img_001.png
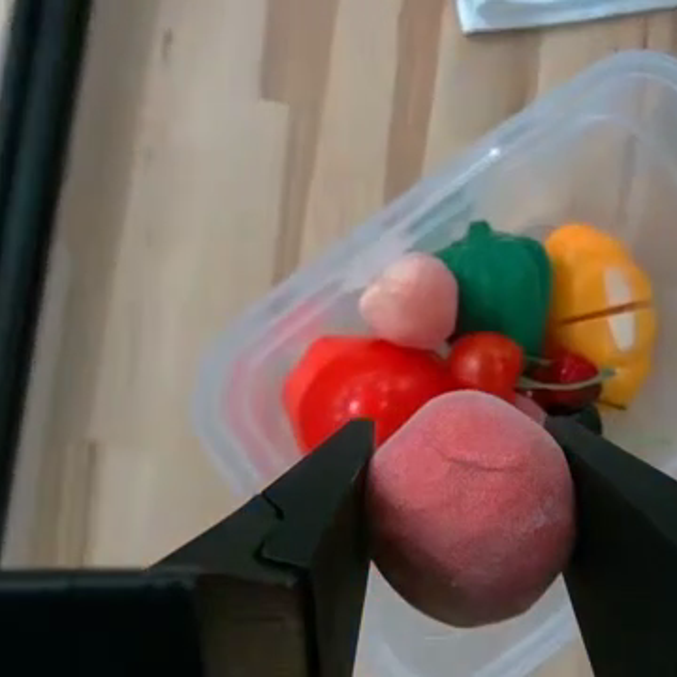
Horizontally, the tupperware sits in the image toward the right.
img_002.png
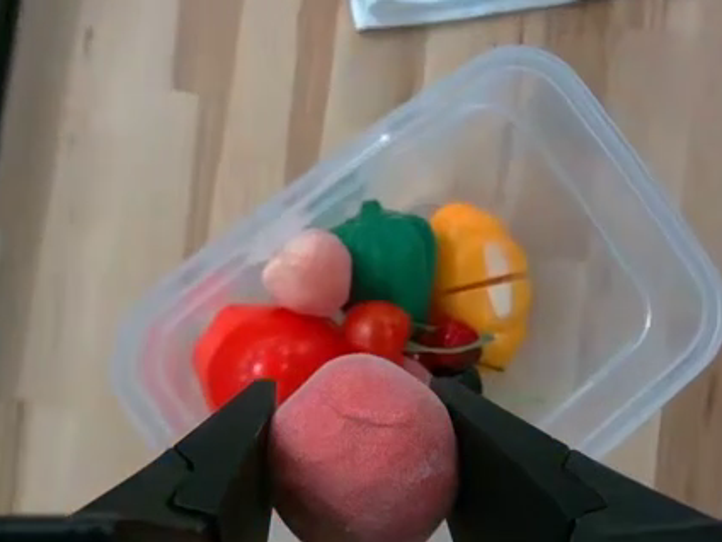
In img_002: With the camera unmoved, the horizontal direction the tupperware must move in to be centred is left.
